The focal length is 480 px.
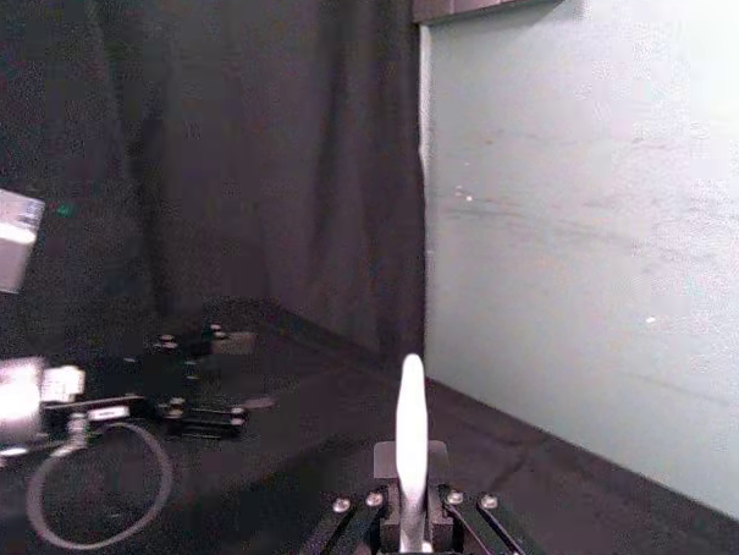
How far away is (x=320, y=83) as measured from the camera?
807mm

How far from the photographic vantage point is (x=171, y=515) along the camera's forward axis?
15.44 inches

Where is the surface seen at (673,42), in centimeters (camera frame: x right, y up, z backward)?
(37.7, 29.2, -58.4)

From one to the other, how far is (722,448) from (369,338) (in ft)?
1.943

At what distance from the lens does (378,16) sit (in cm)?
79.6

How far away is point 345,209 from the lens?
89.2cm

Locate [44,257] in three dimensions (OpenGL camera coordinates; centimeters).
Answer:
(-45.7, 2.8, -67.7)

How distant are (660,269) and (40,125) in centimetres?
85.0

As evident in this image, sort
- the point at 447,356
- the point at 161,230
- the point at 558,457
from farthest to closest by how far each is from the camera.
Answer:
the point at 447,356
the point at 161,230
the point at 558,457

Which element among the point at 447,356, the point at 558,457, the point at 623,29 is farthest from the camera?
the point at 447,356

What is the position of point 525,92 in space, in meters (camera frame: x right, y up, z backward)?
(0.242, 0.286, -0.736)

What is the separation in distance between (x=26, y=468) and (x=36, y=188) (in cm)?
38.1

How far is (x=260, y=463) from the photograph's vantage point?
1.476 feet

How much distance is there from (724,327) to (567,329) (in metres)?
0.212

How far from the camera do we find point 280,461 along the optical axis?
1.487 ft

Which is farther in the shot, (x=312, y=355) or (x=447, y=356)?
(x=447, y=356)

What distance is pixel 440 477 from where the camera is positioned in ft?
0.468

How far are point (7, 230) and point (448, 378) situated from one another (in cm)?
83.7

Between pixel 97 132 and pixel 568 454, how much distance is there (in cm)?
71.2

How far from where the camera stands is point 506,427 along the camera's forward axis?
492mm

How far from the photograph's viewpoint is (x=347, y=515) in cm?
12.4

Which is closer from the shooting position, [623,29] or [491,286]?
[623,29]

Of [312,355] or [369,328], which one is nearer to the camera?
[312,355]
